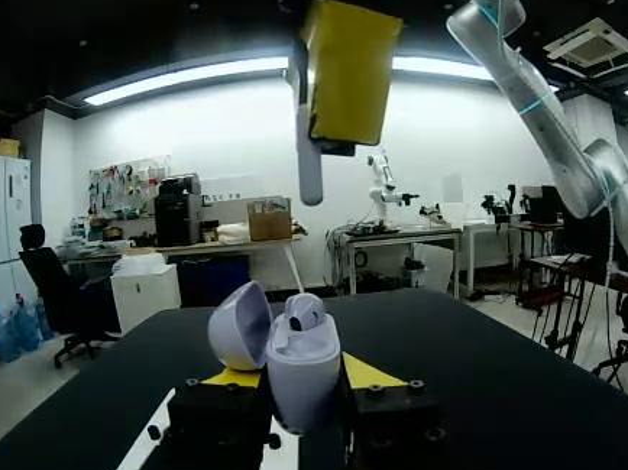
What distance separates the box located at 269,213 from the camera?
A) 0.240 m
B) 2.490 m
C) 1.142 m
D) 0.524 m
B
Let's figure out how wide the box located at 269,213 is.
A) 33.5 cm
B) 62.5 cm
A
